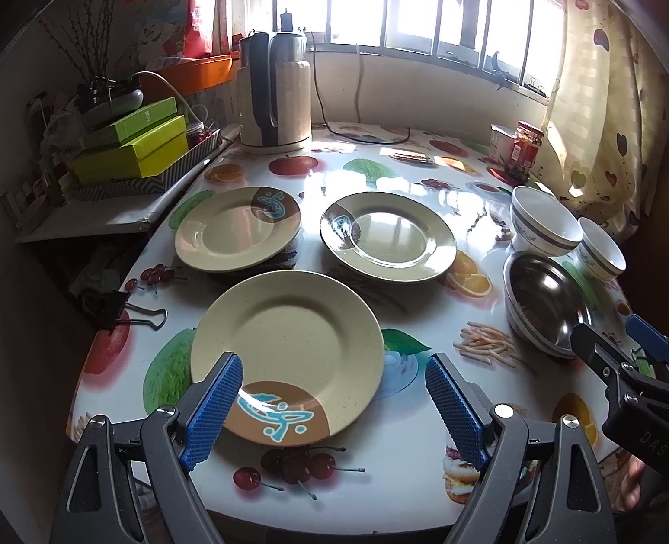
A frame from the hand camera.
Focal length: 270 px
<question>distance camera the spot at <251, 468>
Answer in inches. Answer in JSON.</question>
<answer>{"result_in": 5}</answer>
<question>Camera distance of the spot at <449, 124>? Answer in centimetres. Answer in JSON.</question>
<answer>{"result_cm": 62}</answer>
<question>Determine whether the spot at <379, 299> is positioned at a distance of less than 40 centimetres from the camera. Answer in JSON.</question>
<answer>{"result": true}</answer>
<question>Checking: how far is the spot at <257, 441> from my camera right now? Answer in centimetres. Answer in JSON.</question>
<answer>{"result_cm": 14}</answer>
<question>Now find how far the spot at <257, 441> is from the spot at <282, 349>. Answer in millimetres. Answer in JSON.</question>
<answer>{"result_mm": 76}</answer>
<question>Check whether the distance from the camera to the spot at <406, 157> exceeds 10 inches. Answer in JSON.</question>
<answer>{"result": true}</answer>
